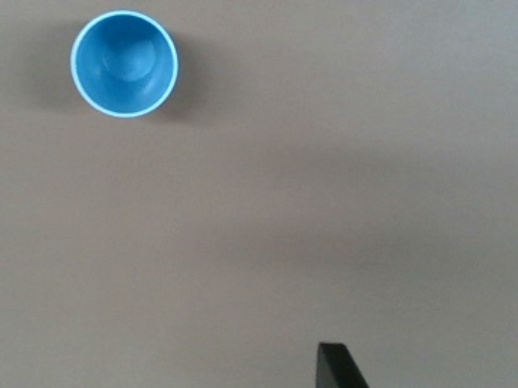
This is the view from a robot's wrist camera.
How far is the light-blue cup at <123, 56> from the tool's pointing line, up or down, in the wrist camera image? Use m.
0.106 up
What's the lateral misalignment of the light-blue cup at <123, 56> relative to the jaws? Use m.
0.052 to the left
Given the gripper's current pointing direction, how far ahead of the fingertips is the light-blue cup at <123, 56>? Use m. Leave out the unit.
0.363
